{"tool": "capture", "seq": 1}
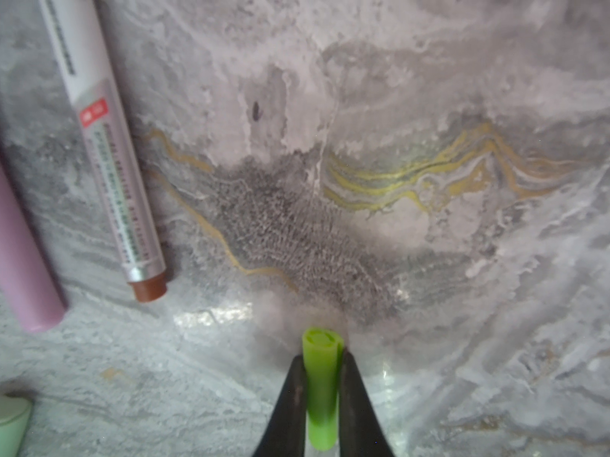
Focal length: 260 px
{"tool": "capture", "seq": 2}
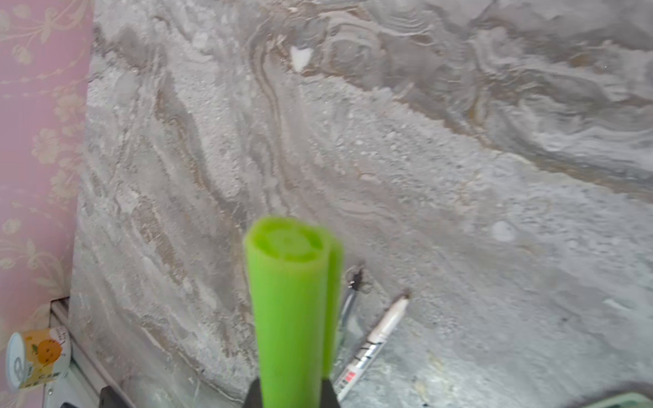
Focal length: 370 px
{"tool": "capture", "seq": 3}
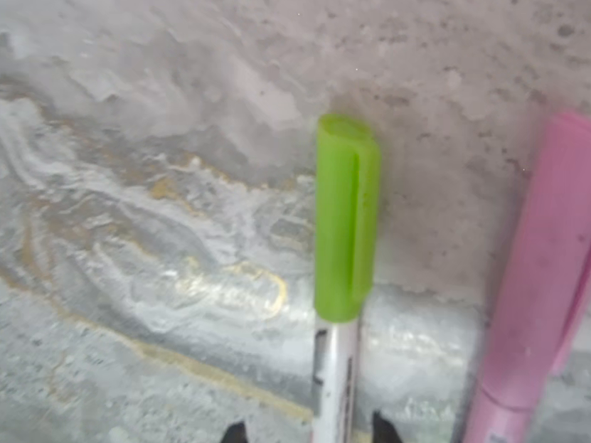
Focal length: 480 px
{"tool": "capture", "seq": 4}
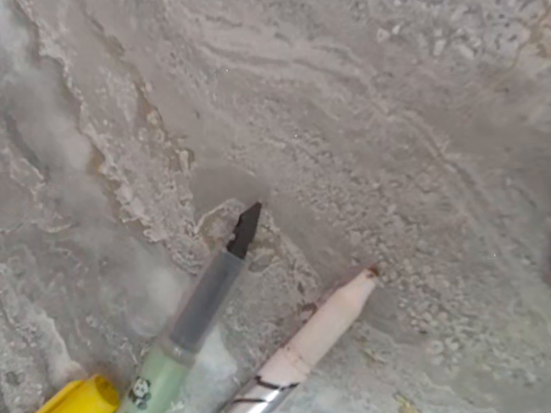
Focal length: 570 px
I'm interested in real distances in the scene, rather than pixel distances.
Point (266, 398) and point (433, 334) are 1.8 in apart.
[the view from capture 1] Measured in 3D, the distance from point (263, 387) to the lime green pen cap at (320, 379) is 1.1 in.
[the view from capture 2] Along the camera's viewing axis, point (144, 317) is 16.4 in out.
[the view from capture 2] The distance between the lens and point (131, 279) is 17.0 in.
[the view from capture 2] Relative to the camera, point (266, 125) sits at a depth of 11.8 in.
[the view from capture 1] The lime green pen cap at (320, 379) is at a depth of 3.4 in.
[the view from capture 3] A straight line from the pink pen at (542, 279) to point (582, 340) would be 1.1 in long.
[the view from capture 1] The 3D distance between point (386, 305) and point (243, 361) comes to 2.2 in.
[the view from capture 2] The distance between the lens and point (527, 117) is 7.9 in.
